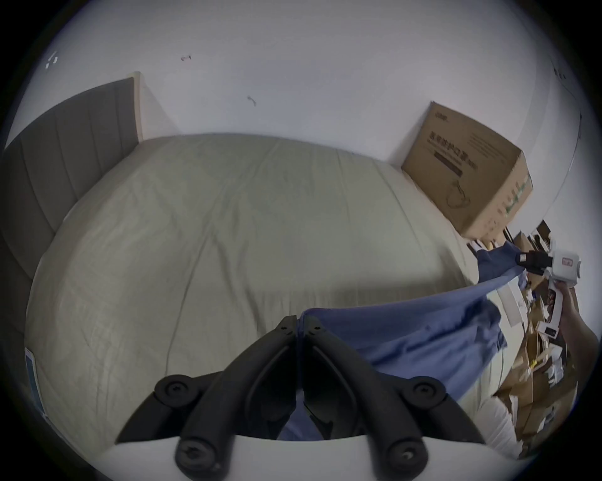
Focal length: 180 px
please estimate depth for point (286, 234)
The camera is 335 mm from point (286, 234).
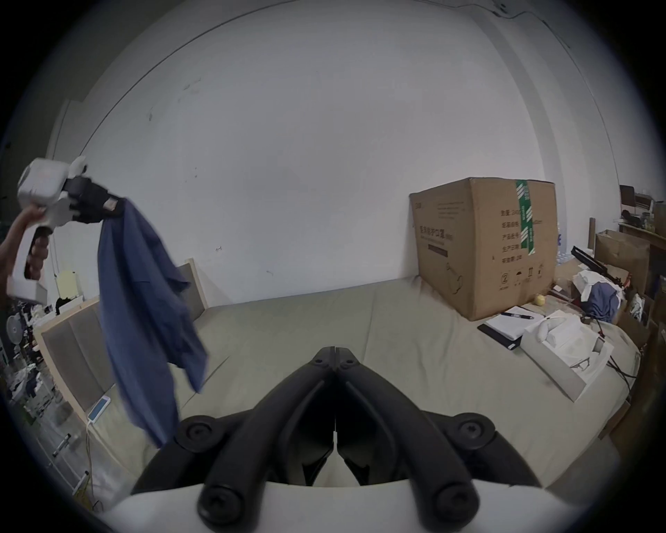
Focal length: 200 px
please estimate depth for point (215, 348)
The camera is 697 mm from point (215, 348).
